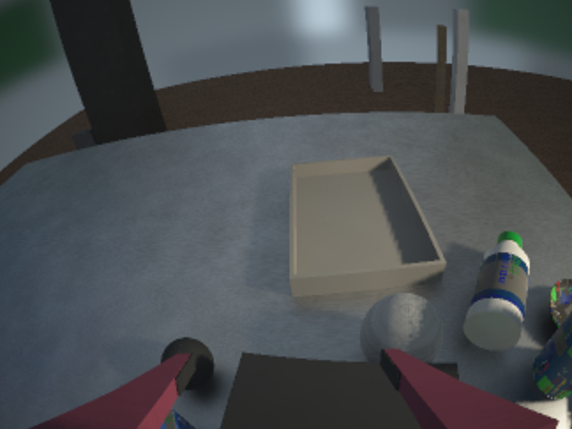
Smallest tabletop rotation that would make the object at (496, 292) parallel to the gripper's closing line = 54 deg
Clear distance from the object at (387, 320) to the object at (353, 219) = 0.044 m
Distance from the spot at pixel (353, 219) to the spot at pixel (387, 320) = 0.199 m
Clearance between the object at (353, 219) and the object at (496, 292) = 0.035 m
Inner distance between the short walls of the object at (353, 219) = 0.220 m
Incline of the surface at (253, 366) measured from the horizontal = 0 deg
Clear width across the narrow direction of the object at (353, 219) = 0.146 m
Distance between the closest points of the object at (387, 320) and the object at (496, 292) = 0.027 m
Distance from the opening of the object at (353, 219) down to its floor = 0.022 m
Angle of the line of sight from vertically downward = 54 deg
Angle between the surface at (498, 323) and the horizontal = 89 deg
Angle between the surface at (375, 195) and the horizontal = 0 deg
